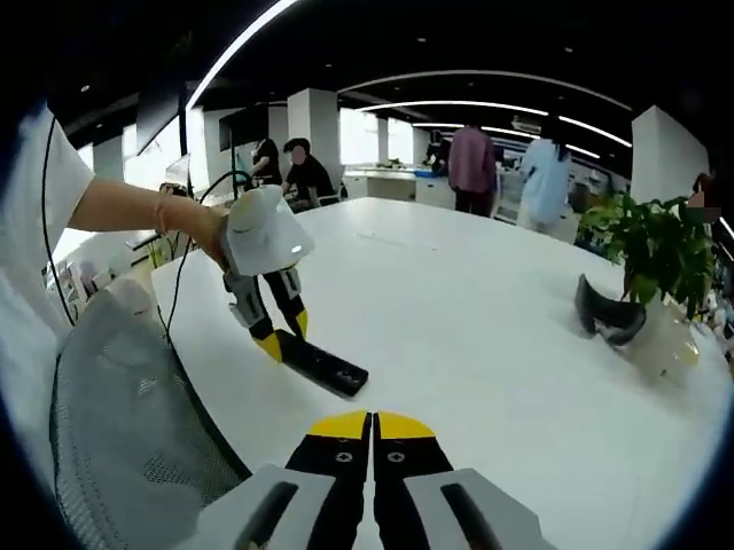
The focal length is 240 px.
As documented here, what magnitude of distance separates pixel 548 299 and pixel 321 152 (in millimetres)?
3484

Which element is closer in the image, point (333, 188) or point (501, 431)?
point (501, 431)

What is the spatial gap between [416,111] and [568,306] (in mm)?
5035

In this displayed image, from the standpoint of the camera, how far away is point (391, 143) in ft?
13.948

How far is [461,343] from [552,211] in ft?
5.349

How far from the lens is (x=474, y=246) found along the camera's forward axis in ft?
2.089

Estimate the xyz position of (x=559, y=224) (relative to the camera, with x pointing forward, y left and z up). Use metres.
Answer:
(1.423, -1.502, 0.543)

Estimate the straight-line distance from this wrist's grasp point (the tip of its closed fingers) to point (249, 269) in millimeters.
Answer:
151

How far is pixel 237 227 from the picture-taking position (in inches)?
6.67

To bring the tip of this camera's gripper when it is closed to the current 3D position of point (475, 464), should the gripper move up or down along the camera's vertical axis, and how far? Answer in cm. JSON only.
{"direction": "down", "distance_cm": 11.0}

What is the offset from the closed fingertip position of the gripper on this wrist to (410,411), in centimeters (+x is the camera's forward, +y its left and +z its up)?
(10.5, -3.2, -7.2)

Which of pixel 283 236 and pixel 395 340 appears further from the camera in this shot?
pixel 395 340

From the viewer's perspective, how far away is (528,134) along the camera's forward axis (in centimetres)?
299.2

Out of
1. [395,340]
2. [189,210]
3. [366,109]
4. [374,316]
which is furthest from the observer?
[366,109]

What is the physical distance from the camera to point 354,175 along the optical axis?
9.005 ft

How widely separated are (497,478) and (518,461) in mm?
32

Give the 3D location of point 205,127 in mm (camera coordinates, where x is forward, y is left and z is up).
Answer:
(2340, 2426, 2454)

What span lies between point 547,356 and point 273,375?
385mm

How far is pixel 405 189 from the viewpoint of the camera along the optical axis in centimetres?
301.0

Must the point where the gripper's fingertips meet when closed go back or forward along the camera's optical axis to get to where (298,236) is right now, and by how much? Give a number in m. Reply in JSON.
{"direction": "forward", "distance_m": 0.075}

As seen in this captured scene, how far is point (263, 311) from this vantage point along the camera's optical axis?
0.832ft

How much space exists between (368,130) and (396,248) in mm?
4390

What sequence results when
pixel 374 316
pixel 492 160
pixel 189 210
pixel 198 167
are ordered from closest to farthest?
pixel 189 210
pixel 374 316
pixel 492 160
pixel 198 167

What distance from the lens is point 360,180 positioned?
2.746 meters

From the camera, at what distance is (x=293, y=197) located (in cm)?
213.0

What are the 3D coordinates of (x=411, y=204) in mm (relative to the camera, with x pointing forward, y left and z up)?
(1098, -201, 423)

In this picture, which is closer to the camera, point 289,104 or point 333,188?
point 333,188
